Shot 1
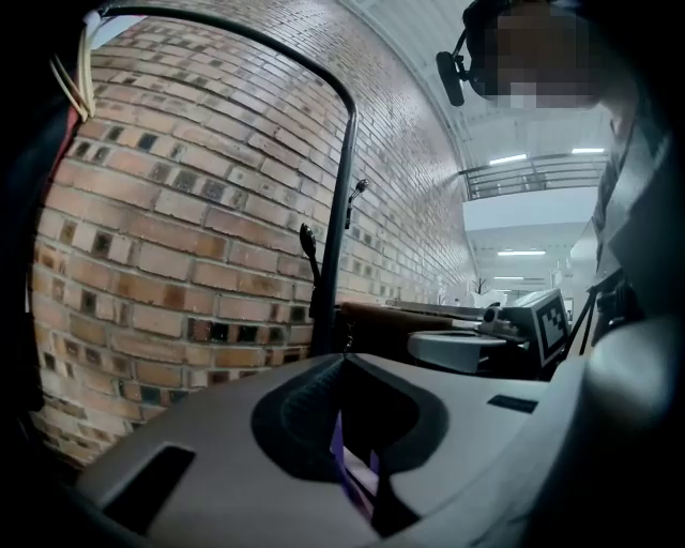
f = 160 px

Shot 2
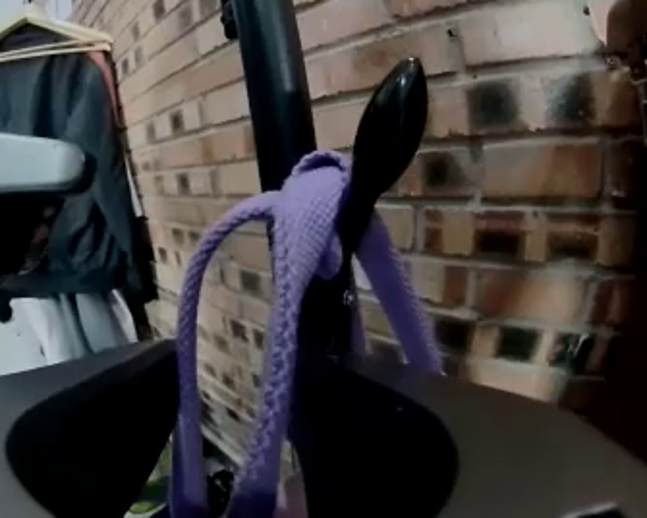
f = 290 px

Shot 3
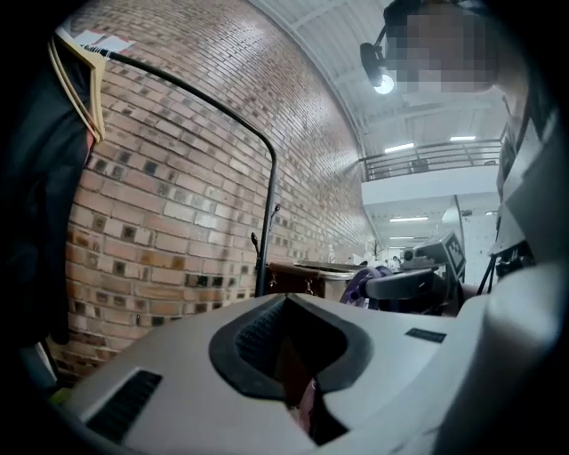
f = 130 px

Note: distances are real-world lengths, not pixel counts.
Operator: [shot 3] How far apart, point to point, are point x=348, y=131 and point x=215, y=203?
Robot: 3914mm.
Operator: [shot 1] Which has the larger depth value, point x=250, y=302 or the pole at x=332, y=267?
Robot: Point x=250, y=302.
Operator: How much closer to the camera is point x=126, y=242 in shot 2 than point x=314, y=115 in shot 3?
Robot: 777mm.
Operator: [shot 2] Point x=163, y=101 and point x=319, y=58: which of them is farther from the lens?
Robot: Point x=163, y=101.
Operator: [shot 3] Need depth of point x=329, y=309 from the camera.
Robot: 79mm.
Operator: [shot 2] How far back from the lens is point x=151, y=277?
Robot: 723mm.
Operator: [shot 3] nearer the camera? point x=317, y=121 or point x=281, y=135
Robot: Point x=281, y=135.
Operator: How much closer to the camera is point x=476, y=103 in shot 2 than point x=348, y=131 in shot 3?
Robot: 2670mm.
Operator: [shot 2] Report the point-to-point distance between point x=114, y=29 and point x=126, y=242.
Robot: 557mm.
